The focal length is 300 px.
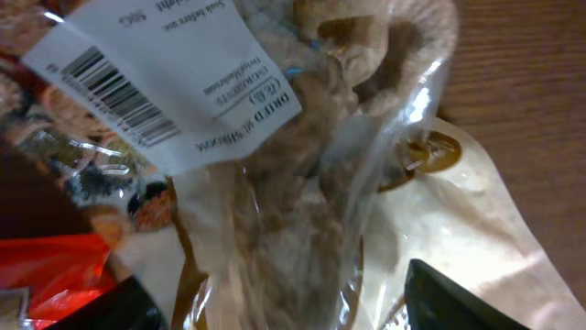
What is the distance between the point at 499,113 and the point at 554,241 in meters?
0.09

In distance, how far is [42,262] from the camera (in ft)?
0.28

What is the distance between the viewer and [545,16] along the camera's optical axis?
0.13 metres

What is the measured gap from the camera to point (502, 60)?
5.03 inches

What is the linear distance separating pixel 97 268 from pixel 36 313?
0.02 m

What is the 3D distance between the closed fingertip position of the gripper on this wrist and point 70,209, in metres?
0.08

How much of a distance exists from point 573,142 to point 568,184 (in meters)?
0.02

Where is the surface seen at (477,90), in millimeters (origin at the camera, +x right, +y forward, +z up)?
(82, 129, 32)

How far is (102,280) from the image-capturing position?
0.09 m

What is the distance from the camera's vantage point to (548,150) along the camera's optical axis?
5.71 inches

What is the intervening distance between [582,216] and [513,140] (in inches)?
2.79

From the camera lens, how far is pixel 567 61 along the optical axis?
13.5 cm

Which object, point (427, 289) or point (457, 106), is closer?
point (427, 289)

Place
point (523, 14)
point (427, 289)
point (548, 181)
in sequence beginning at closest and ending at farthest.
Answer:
point (427, 289) < point (523, 14) < point (548, 181)

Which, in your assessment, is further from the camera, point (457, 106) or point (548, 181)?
point (548, 181)

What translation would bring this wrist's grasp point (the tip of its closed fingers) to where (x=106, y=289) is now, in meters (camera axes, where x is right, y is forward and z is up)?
(-0.059, 0.001, -0.006)

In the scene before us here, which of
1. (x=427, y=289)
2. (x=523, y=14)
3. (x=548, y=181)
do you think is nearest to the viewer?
(x=427, y=289)

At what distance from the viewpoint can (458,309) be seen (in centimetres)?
6.6

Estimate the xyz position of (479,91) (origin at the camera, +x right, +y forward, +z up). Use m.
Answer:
(0.083, 0.129, 0.032)

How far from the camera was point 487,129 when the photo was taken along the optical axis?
13.5cm

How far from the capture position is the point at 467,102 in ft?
0.42

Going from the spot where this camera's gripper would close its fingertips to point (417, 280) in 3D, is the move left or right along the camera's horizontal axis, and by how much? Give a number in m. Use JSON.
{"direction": "right", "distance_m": 0.037}

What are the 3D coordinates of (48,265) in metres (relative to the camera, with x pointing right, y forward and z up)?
(-0.070, 0.086, -0.029)

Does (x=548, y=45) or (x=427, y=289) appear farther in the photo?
(x=548, y=45)

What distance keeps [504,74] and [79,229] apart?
0.588 feet

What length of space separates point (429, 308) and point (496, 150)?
96mm
